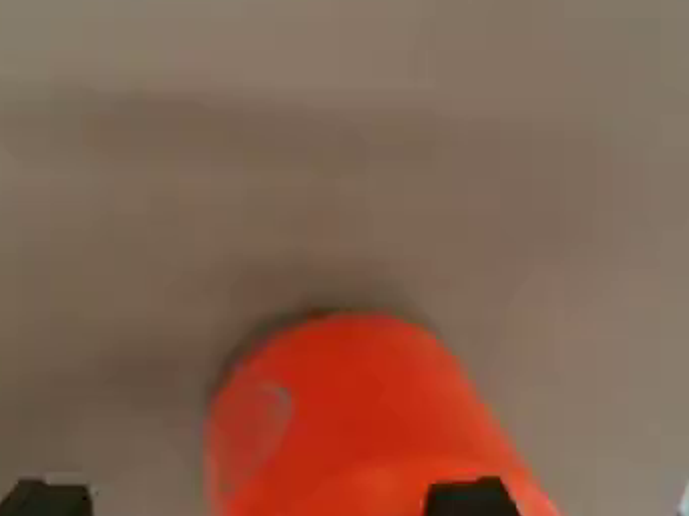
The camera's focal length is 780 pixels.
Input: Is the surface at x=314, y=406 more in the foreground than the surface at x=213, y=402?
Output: yes
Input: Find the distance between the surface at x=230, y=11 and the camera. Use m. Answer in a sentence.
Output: The photo places the surface at x=230, y=11 at a depth of 0.428m.
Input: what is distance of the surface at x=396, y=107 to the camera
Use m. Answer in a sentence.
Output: Looking through the camera, the surface at x=396, y=107 is about 0.466m away.
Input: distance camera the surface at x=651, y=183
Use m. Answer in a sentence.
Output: The surface at x=651, y=183 sits 0.518m from the camera.
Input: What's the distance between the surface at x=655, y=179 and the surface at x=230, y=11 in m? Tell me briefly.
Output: Straight-line distance, the surface at x=655, y=179 to the surface at x=230, y=11: 0.296m.
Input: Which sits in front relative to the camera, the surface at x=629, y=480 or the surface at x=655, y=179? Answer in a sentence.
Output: Out of the surface at x=629, y=480 and the surface at x=655, y=179, closest to the camera is the surface at x=655, y=179.
